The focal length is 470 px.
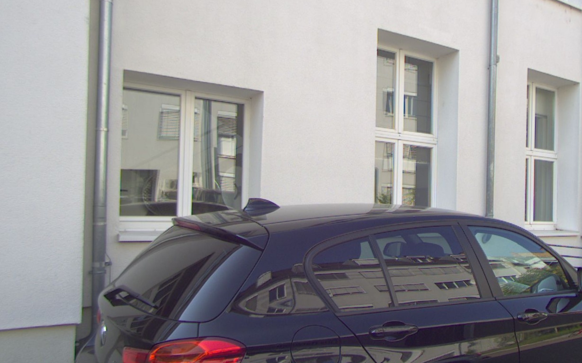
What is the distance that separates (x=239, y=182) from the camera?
17.2 ft

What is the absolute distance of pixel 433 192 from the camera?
641cm

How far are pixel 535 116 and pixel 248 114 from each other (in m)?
5.65

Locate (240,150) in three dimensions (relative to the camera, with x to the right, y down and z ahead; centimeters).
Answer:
(-54, -33, 525)

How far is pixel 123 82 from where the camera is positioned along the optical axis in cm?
476

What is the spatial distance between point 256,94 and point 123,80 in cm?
128

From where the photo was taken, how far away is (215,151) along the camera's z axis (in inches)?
358

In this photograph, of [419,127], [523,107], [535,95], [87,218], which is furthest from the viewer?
[535,95]

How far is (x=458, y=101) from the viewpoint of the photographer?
6.18m

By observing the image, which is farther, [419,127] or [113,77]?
[419,127]

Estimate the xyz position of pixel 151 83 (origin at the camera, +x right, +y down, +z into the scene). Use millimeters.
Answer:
(-1377, -929, 4854)

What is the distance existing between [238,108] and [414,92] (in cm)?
309

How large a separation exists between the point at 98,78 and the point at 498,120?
5.22m

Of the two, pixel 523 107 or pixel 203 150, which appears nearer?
pixel 523 107

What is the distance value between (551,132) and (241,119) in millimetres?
5591

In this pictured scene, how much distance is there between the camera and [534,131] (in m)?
8.06

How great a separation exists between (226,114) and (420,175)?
10.3 ft

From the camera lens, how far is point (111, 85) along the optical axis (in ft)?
14.6

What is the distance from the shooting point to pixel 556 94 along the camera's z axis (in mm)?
7713

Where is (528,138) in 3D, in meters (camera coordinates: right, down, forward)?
(4.13, -0.72, 7.78)

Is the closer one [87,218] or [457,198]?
[87,218]

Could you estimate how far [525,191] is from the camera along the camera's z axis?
24.2 feet

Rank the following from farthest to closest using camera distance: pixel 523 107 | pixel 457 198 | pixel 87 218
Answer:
pixel 523 107, pixel 457 198, pixel 87 218
